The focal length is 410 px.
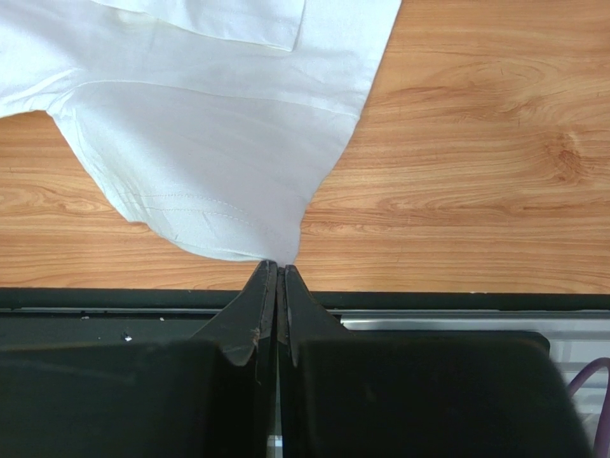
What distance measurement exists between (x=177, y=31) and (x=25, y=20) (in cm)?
12.3

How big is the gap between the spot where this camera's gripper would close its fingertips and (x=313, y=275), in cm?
20.4

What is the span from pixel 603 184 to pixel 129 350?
0.396 m

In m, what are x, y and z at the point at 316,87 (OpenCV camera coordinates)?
(0.008, -0.109, 0.316)

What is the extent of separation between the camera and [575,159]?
1.090 ft

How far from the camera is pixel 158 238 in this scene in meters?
0.344

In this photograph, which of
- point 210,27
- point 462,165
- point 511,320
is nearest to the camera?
point 210,27

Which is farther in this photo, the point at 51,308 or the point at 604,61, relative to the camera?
the point at 51,308

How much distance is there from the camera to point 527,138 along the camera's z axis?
32.9 centimetres

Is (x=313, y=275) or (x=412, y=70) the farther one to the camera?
(x=313, y=275)

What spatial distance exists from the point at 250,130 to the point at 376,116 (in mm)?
99

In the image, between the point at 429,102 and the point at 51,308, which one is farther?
the point at 51,308

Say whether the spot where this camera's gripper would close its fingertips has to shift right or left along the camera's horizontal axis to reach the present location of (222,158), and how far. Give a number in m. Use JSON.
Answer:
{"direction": "left", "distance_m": 0.054}

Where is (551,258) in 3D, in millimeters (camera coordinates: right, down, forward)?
(203, 24, 349)

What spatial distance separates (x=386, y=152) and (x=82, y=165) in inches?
9.61

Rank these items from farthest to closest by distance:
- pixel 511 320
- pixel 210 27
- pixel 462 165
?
pixel 511 320
pixel 462 165
pixel 210 27

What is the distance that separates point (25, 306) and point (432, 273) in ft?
1.194

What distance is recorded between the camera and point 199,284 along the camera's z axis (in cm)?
35.3

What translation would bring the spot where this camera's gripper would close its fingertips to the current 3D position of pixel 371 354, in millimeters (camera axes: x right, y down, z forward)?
(15, -6, -115)

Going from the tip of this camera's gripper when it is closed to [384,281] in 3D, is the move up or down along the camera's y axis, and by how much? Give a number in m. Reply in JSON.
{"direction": "down", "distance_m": 0.028}

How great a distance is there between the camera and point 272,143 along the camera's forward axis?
0.320 m

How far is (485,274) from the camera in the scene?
13.83 inches

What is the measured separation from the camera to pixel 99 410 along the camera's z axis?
30mm

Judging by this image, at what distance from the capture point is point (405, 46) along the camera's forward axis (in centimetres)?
31.4

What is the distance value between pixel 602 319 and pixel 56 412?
1.410 ft

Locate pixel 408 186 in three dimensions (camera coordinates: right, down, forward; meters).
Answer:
(0.083, -0.035, 0.336)

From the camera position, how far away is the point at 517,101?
1.059 ft
